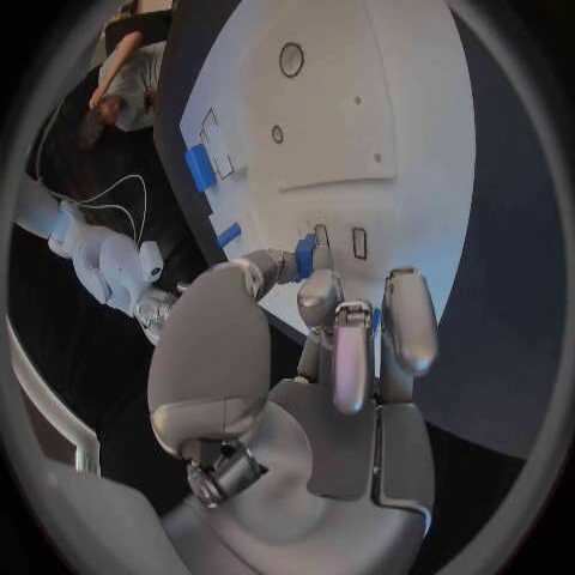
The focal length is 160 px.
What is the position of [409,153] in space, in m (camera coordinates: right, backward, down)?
(0.072, -0.070, -0.064)

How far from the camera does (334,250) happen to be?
0.148 meters

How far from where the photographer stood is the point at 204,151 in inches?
7.83

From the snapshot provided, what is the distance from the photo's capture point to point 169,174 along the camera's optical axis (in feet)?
1.345

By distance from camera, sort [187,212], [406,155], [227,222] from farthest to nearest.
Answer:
[187,212]
[227,222]
[406,155]

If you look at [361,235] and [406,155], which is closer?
[406,155]

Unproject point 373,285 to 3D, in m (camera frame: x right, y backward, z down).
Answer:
(0.080, -0.145, -0.002)

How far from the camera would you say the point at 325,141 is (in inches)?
3.77

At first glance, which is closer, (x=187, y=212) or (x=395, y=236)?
(x=395, y=236)

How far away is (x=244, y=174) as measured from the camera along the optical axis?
0.584 ft

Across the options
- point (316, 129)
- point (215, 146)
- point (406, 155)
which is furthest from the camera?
point (215, 146)

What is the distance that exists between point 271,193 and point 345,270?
102 mm

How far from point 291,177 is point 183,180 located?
0.382 metres

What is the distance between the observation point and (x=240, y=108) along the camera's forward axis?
12.0 centimetres

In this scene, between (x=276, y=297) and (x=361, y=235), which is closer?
(x=361, y=235)

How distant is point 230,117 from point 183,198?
1.314 feet

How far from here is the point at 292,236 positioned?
17.9 cm

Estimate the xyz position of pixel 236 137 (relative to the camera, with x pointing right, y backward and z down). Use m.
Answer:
(-0.058, -0.145, -0.132)

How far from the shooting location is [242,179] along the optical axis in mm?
186

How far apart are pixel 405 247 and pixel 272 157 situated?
0.129 metres

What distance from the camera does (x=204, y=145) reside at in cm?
19.1

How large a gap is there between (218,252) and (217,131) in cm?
32.4
